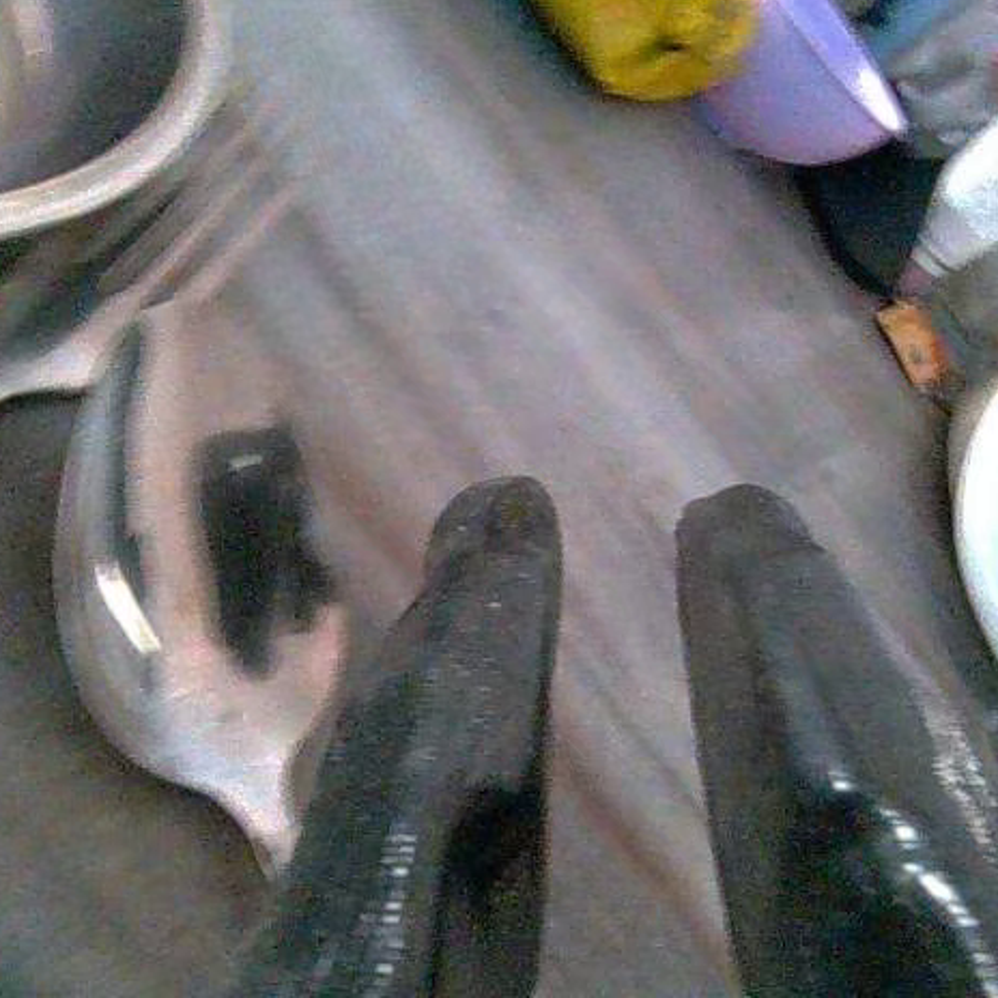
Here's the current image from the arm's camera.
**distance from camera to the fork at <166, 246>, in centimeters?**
15.3 centimeters

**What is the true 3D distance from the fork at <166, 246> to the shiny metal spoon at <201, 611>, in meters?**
0.073 meters

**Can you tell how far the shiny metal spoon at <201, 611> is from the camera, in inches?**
4.5 inches

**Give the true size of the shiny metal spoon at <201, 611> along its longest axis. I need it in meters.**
0.077 meters

